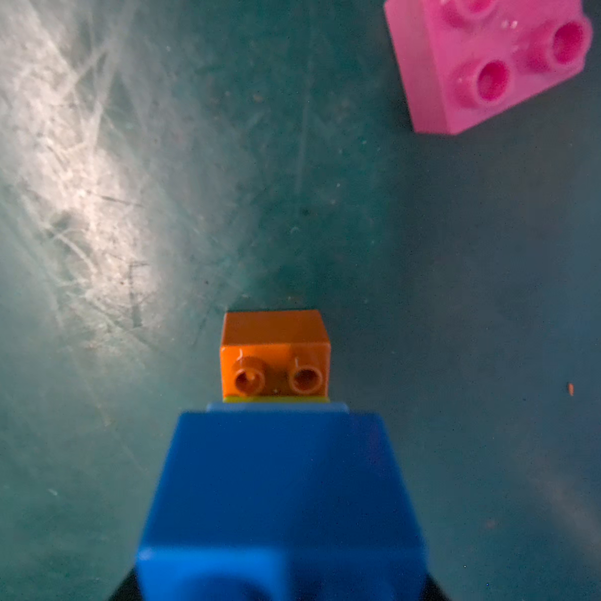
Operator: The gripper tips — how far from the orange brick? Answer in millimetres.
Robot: 35 millimetres.
